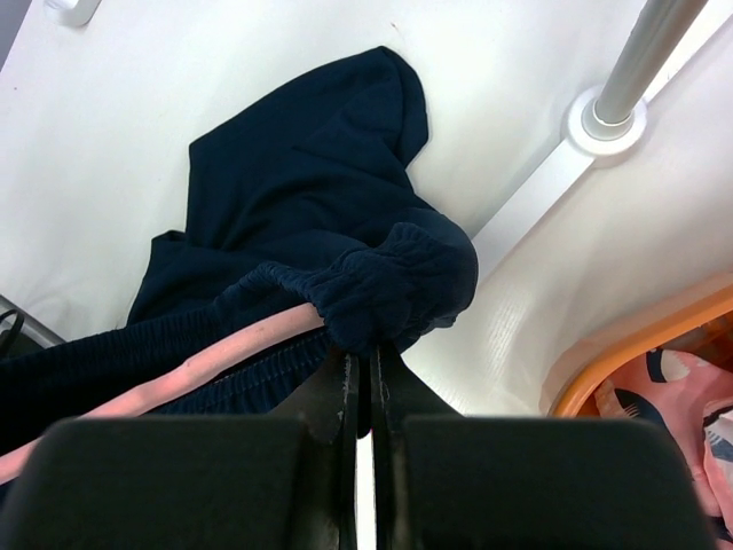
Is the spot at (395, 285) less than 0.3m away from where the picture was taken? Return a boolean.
True
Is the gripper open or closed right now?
Closed, or nearly so
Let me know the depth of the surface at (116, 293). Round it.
0.46m.
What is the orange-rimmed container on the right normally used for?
Holding or storing things
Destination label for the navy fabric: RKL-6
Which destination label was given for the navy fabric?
RKL-6
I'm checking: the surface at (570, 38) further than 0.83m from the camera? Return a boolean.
False
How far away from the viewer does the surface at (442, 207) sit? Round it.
0.38m.
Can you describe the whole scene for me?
A dark gripper at the bottom of the view is holding a bunched-up piece of navy fabric with a pink strip along it. The fabric is draped over a white surface, near a white and grey pole. On the right, an orange-rimmed container holds pink patterned cloth.
